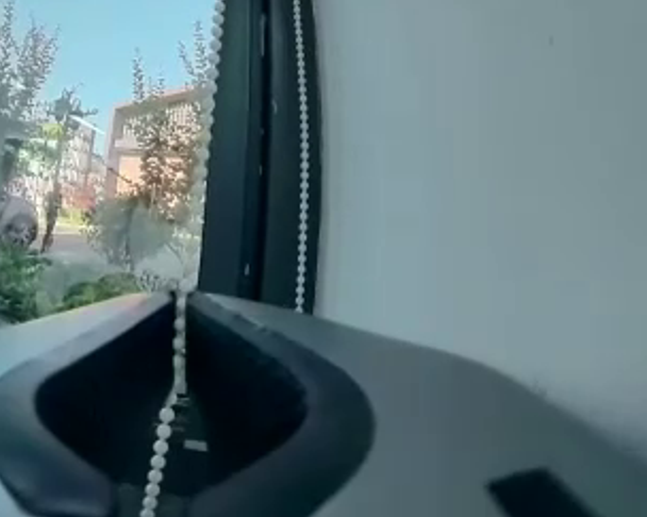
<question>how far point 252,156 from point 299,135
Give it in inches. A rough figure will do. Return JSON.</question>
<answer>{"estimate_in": 2}</answer>
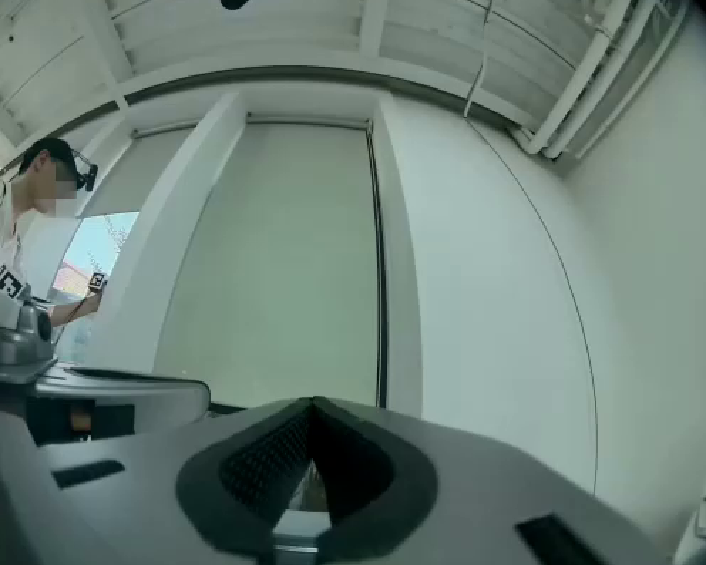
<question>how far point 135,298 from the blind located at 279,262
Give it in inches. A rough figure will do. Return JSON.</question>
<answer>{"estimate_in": 18}</answer>
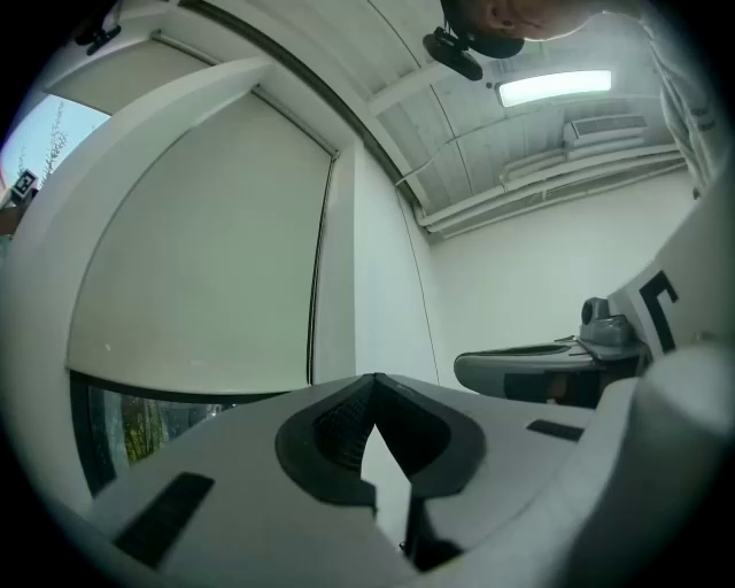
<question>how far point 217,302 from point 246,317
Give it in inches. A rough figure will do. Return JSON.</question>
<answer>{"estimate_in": 4}</answer>
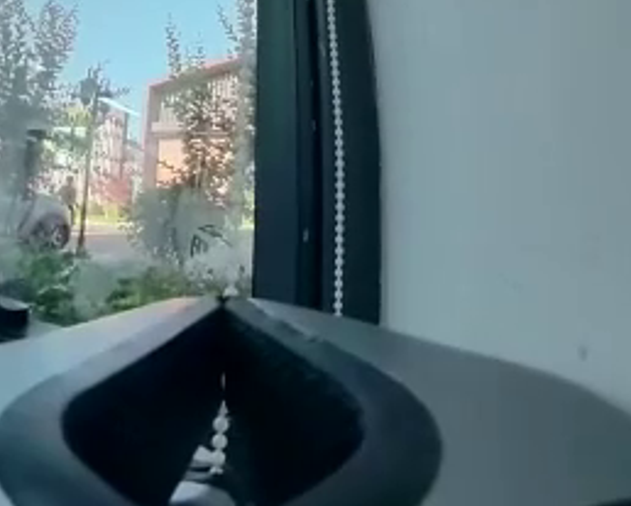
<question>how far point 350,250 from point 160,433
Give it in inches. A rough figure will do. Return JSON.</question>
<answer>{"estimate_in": 6}</answer>
